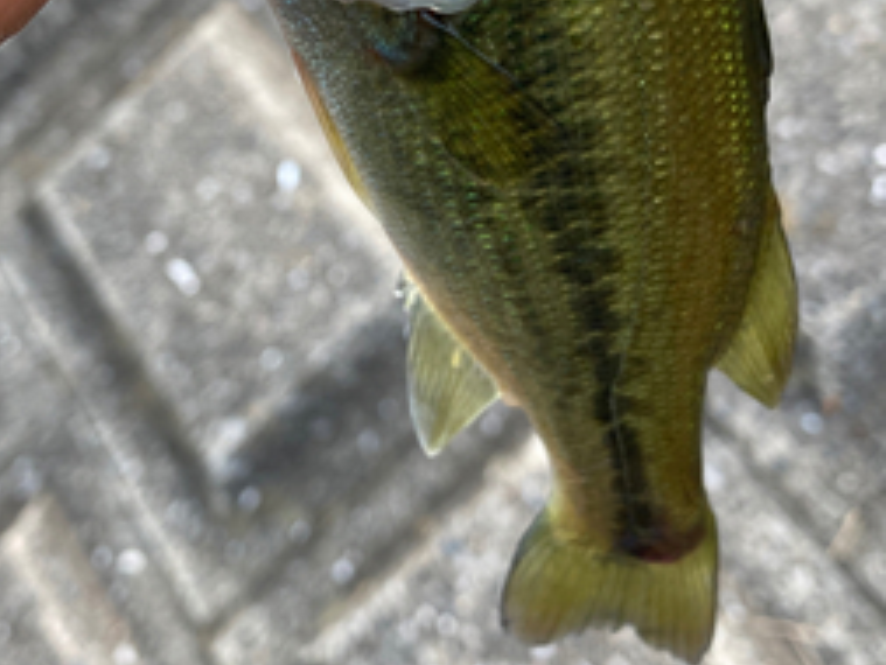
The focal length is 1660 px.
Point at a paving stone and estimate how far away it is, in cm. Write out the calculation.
Pixel: (208, 236)
Edge pixels: (197, 26), (243, 477)
Span in the image = sqrt((243 - 197)**2 + (477 - 26)**2) = 453 px
Actual span ~ 16.0 cm
Depth = focal length * actual span / span in the image = 1660 * 16.0 / 453 = 58.6 cm
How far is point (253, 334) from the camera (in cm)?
56.3
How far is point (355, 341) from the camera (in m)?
0.55
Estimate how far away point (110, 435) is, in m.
0.58
